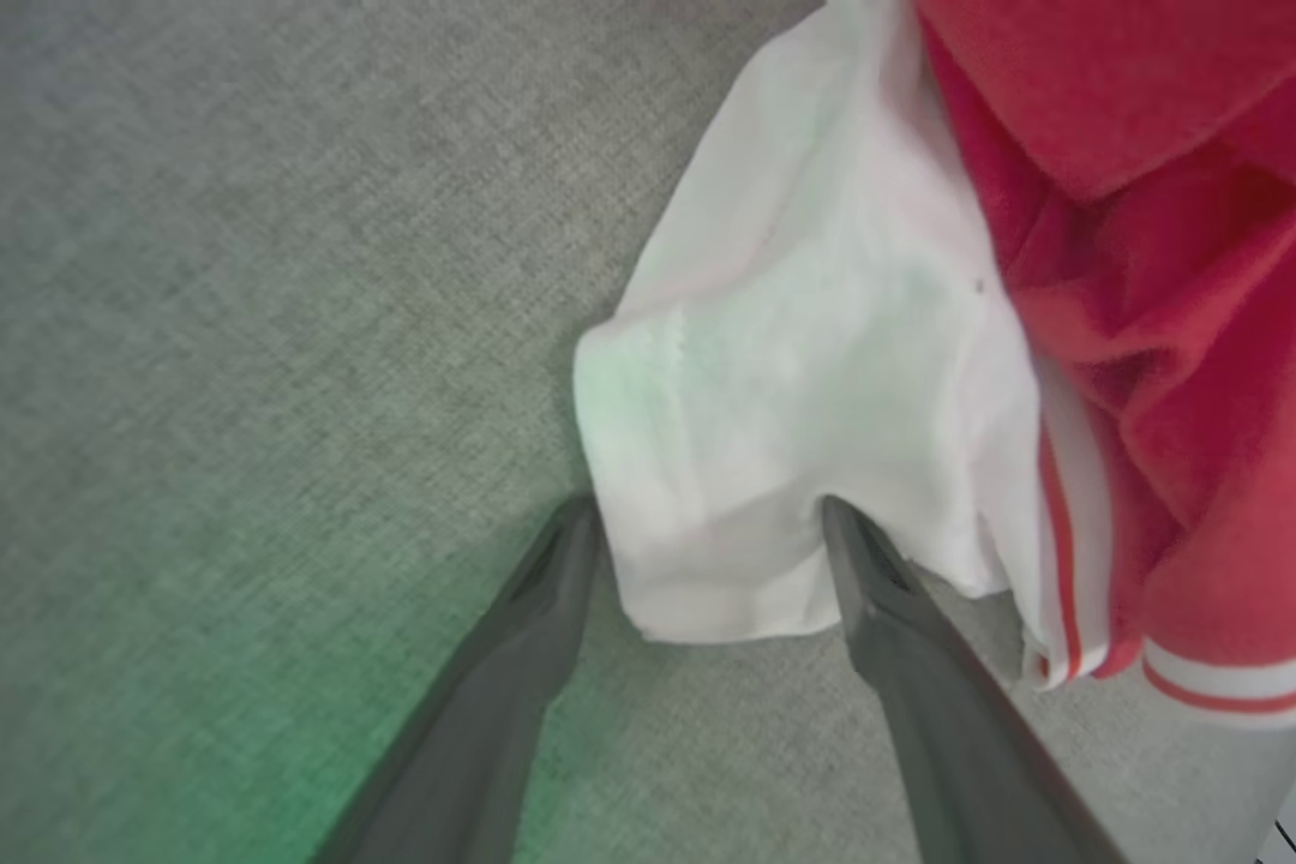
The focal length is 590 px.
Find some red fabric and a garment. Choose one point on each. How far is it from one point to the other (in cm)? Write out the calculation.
Red fabric: pixel (1257, 391), depth ≈ 7.7 cm
Garment: pixel (803, 367), depth ≈ 8.7 cm
Gap in the image plane ≈ 6.0 cm
Depth gap = 8.7 - 7.7 = 1.0 cm
Total distance = √(gap in the image plane² + depth gap²) = √(6.0² + 1.0²) = 6.1 cm
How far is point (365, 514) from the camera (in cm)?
8.3
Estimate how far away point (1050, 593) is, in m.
0.108
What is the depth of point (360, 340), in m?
0.083
